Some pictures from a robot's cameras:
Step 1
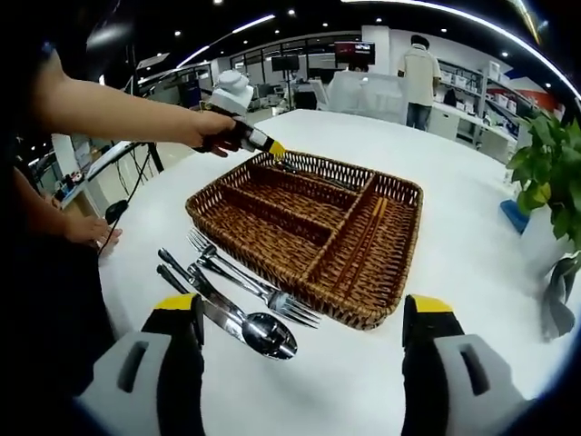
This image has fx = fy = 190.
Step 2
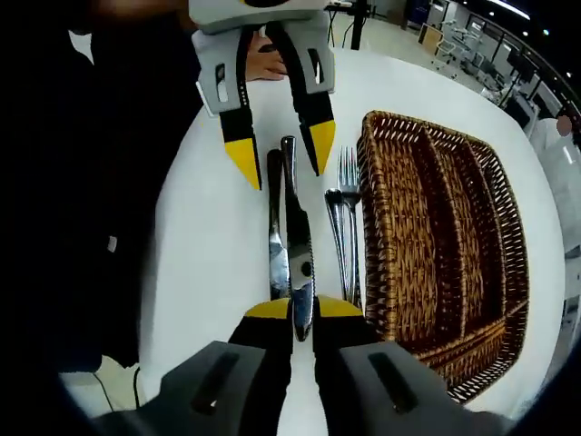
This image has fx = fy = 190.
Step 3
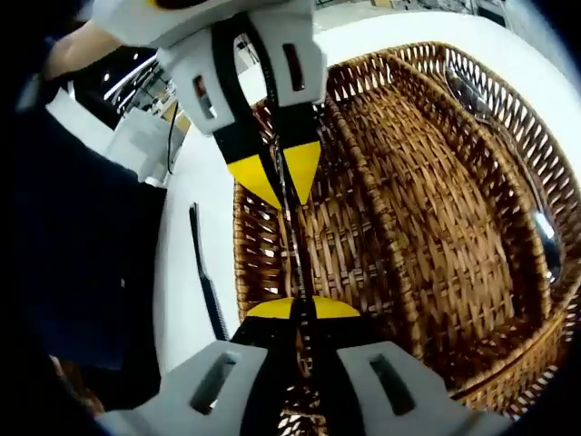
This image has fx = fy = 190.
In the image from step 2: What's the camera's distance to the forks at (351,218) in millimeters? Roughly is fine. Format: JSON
{"result_mm": 193}
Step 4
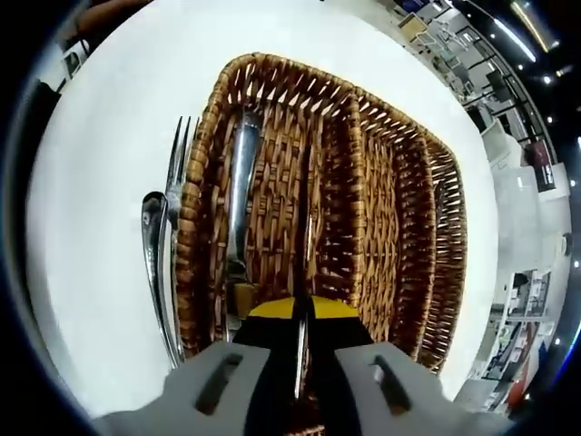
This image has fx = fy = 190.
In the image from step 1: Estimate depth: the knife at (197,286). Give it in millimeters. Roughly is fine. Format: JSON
{"result_mm": 226}
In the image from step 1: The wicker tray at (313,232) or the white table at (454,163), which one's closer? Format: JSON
{"result": "wicker tray"}
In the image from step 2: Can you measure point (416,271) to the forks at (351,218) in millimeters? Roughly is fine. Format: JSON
{"result_mm": 89}
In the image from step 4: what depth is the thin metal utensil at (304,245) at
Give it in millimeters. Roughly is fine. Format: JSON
{"result_mm": 128}
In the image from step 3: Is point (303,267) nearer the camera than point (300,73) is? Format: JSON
{"result": false}
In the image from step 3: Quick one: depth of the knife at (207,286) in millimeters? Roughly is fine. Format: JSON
{"result_mm": 175}
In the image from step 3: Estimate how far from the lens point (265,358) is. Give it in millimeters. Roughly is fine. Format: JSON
{"result_mm": 50}
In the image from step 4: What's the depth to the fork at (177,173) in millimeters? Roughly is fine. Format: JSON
{"result_mm": 107}
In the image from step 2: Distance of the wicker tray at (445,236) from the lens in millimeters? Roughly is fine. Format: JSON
{"result_mm": 155}
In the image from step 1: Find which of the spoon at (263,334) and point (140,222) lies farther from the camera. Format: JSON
{"result": "point (140,222)"}
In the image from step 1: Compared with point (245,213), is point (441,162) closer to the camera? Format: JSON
{"result": false}
